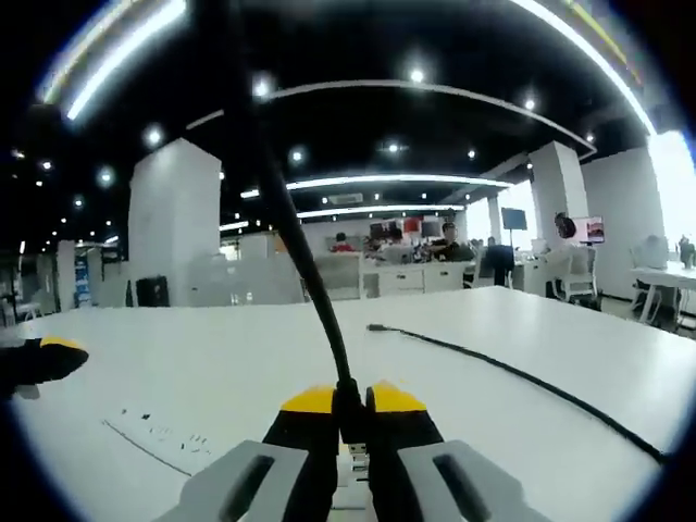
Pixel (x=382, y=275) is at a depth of 203.8 centimeters.
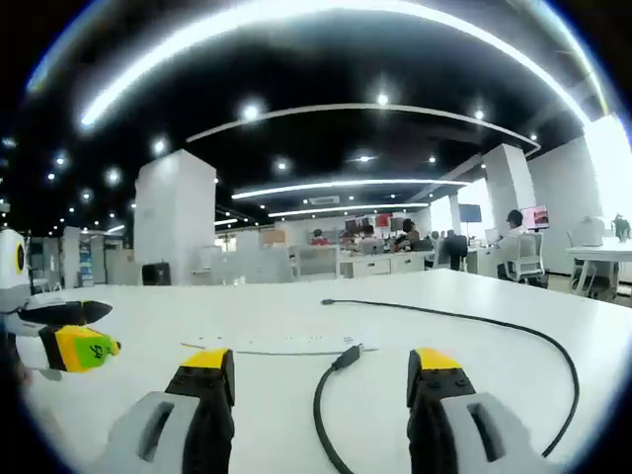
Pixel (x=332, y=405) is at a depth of 14.3 centimeters.
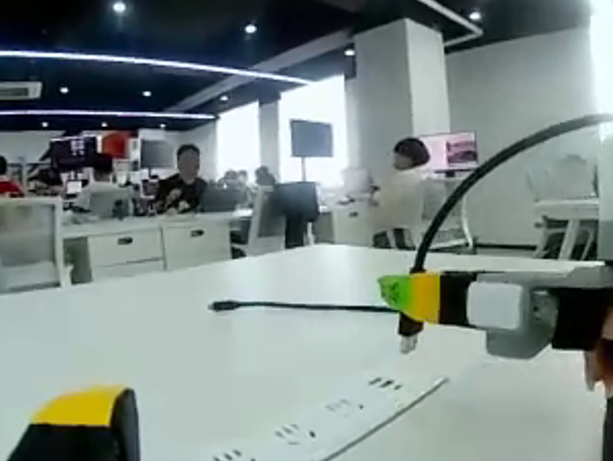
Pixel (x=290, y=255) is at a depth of 92.1 centimeters.
